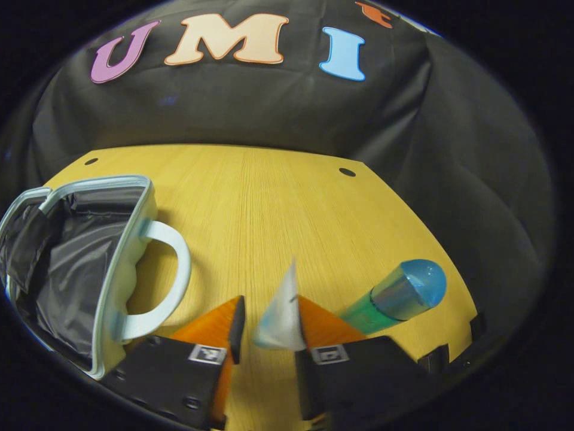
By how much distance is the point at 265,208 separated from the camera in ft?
1.053

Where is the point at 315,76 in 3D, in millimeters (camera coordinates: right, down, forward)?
(100, -474, 430)

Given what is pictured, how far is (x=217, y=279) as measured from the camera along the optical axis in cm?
19.3

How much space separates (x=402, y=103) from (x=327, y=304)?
2.515 ft

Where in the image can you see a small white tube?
(280,320)

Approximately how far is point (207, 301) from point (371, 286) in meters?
0.204

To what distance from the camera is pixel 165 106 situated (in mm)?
403

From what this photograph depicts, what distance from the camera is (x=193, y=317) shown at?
0.485 feet

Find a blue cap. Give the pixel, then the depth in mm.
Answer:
(395, 294), 88 mm

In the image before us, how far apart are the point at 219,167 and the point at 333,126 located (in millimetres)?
402

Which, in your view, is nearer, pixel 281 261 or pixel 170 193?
pixel 281 261

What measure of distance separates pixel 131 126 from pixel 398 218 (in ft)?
2.749

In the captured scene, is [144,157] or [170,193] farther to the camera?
[144,157]

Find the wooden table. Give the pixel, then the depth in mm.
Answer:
(276,197), 356 mm

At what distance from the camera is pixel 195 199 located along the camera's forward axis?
0.307 metres

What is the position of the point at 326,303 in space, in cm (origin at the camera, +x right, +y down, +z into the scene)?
(4.7, 11.3, 19.5)

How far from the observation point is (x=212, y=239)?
0.242 meters

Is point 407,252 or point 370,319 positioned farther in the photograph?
point 407,252

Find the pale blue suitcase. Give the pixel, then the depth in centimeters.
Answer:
[122,251], 12.3 centimeters

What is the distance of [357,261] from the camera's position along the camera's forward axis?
0.259 meters

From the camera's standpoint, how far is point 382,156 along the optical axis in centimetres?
65.9
